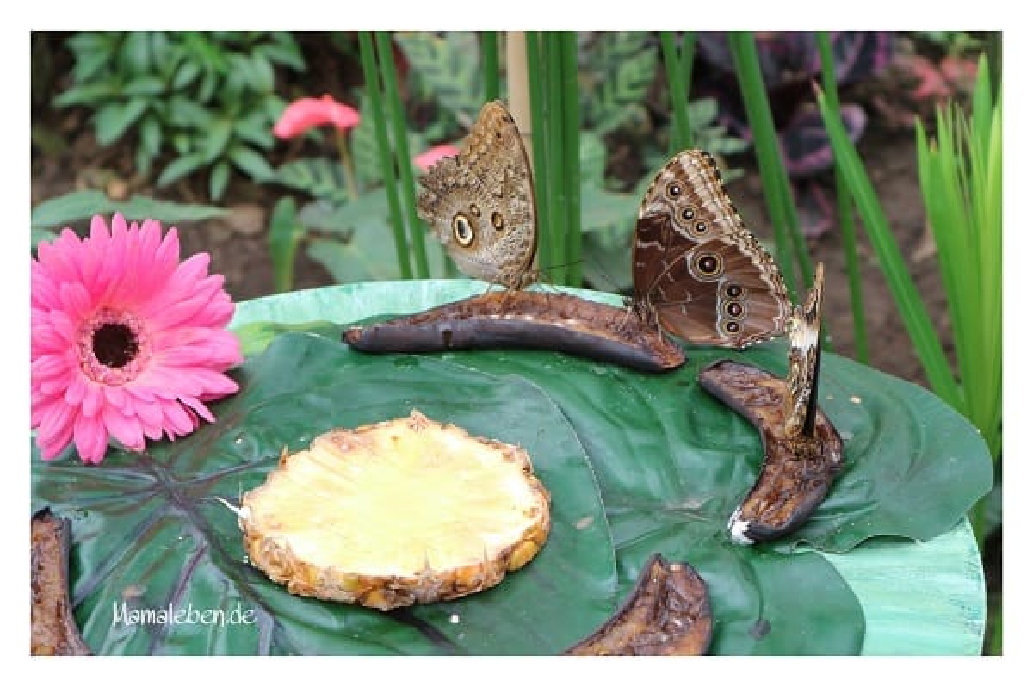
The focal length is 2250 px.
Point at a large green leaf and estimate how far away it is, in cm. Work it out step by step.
Pixel: (632, 474)
Edges: (40, 467), (963, 508)
Apparent size = √((963 - 40)² + (508 - 467)²) = 924 px
True size ≈ 35.5 cm
Distance = focal length · true size / apparent size = 2250 · 35.5 / 924 = 86.4 cm
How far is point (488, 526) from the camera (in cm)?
81.2
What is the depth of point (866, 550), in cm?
82.3
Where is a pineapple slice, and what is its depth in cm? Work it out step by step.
Pixel: (396, 513)
Edges: (241, 527), (548, 503)
Apparent size = √((548 - 241)² + (527 - 503)²) = 308 px
True size ≈ 11.1 cm
Distance = focal length · true size / apparent size = 2250 · 11.1 / 308 = 81.1 cm
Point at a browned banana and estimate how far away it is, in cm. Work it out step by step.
Pixel: (525, 329)
Edges: (350, 329), (684, 353)
Apparent size = √((684 - 350)² + (353 - 329)²) = 335 px
True size ≈ 14.0 cm
Distance = focal length · true size / apparent size = 2250 · 14.0 / 335 = 94.0 cm
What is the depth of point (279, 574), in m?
0.796
